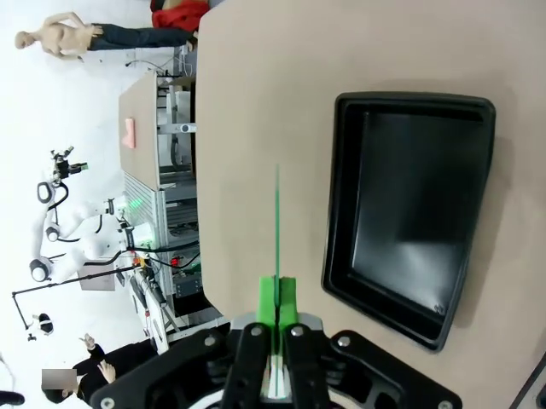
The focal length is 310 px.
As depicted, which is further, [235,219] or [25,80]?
[25,80]

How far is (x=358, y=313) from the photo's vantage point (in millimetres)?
302

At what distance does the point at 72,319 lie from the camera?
7.918ft

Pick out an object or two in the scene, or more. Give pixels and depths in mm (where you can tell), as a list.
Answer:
- BCB (277,217)
- tray (409,214): 240 mm

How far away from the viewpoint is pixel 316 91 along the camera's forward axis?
0.305 metres

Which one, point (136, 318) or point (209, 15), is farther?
point (136, 318)

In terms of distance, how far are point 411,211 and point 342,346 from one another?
17.6 cm

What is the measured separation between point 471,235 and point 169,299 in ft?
5.589

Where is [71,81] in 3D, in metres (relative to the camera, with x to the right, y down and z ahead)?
(-1.848, -1.208, 2.177)

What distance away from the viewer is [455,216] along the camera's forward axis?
0.206 m

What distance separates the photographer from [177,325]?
2044mm

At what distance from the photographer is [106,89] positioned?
2.430 m

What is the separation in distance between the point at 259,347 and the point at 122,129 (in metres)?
2.275

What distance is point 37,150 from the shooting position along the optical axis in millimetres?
2120

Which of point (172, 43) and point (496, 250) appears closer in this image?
point (496, 250)

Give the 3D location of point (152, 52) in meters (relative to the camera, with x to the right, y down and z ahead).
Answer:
(-1.209, -1.611, 2.598)

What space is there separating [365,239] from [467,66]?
0.596ft

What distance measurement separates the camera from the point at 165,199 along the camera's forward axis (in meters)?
1.518
